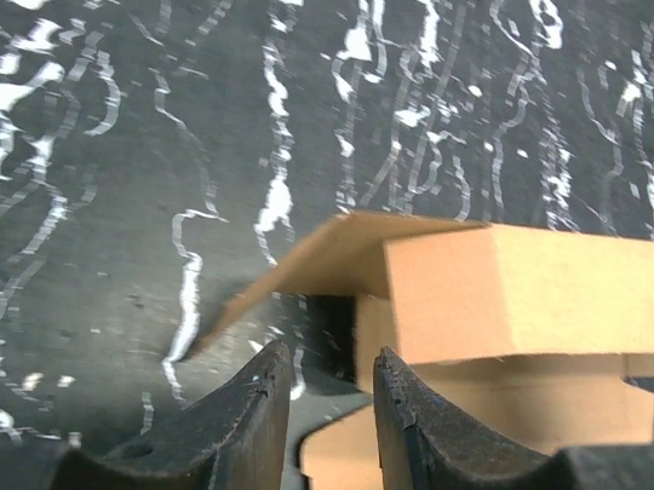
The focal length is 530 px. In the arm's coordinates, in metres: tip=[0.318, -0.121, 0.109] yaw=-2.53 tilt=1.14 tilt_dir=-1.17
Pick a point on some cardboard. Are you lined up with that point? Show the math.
Cardboard: pixel (520, 311)
Going straight down, the gripper lands at: (244, 376)
Gap right in the picture ~ 0.069 m
Gap up in the picture ~ 0.019 m
Picture right, in the arm's axes = (cos(yaw), sin(yaw)) = (cos(-2.53), sin(-2.53)) = (-0.819, -0.574)
Picture up, in the arm's axes = (-sin(yaw), cos(yaw)) = (0.574, -0.819)
Move = gap right * picture right + gap up * picture up = 0.069 * (-0.819, -0.574) + 0.019 * (0.574, -0.819) = (-0.046, -0.055) m
New position = tip + move = (0.318, -0.121) + (-0.046, -0.055) = (0.272, -0.176) m
Distance to move = sqrt((-0.046)**2 + (-0.055)**2) = 0.072 m
Lined up (within 0.02 m)? 0.072 >= 0.02, so no
